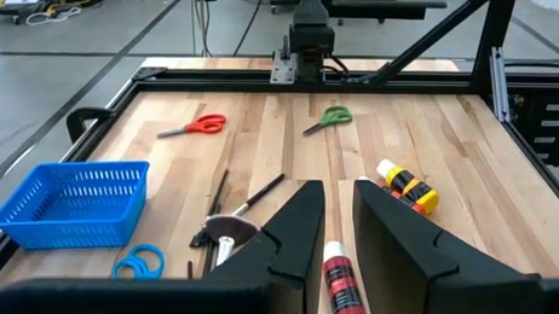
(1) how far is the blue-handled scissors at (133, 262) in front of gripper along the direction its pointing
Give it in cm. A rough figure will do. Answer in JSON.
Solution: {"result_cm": 28}
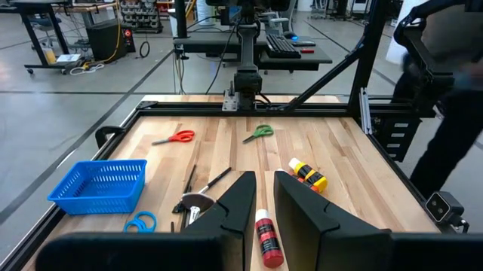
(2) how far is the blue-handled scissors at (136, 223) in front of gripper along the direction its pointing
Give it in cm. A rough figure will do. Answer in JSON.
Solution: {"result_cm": 28}
